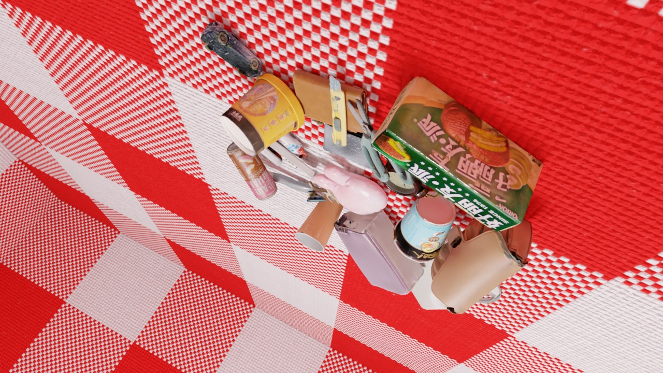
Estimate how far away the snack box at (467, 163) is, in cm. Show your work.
Endpoints: (391, 109), (530, 201)
True size ≈ 24.6 cm
Apparent size = √((530 - 391)² + (201 - 109)²) = 167 px
Focal length ≈ 480 px
Depth = focal length × true size / apparent size = 480 × 24.6 / 167 = 70.7 cm
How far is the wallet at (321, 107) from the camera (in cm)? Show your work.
Endpoints: (293, 85), (367, 109)
True size ≈ 13.5 cm
Apparent size = √((367 - 293)² + (109 - 85)²) = 78 px
Depth = focal length × true size / apparent size = 480 × 13.5 / 78 = 83.1 cm
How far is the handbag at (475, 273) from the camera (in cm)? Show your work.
Endpoints: (432, 293), (527, 221)
True size ≈ 21.2 cm
Apparent size = √((527 - 432)² + (293 - 221)²) = 119 px
Depth = focal length × true size / apparent size = 480 × 21.2 / 119 = 85.5 cm
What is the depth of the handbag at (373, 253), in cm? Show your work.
Endpoints: (350, 212), (406, 294)
True size ≈ 23.2 cm
Apparent size = √((406 - 350)² + (294 - 212)²) = 99 px
Depth = focal length × true size / apparent size = 480 × 23.2 / 99 = 112.5 cm
